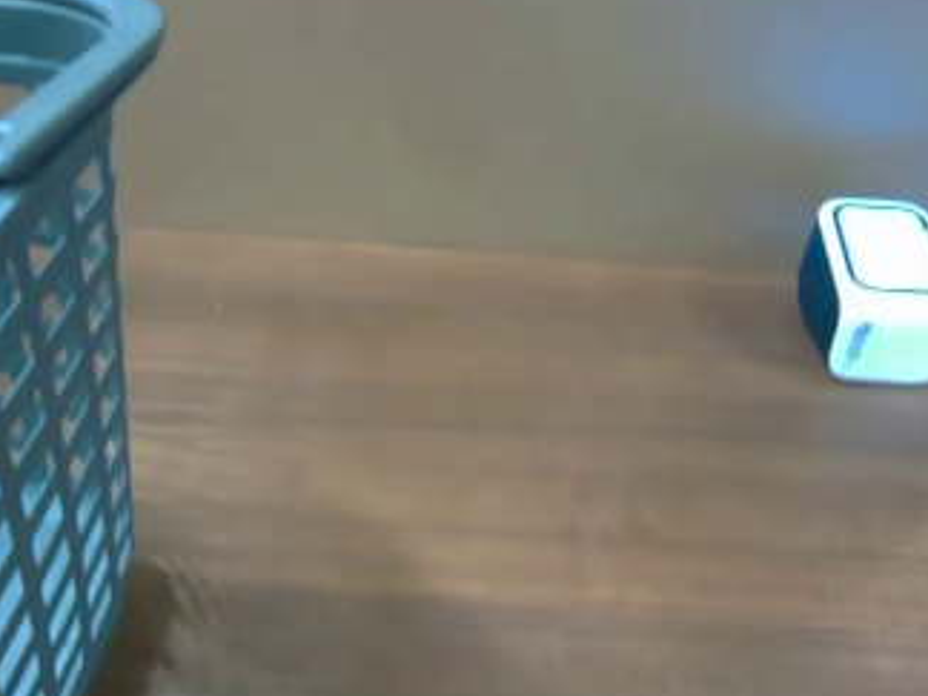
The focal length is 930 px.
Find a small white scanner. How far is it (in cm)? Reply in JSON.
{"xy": [880, 296], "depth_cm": 63.8}
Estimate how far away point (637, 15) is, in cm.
65.0
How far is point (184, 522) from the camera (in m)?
0.517
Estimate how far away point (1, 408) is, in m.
0.271
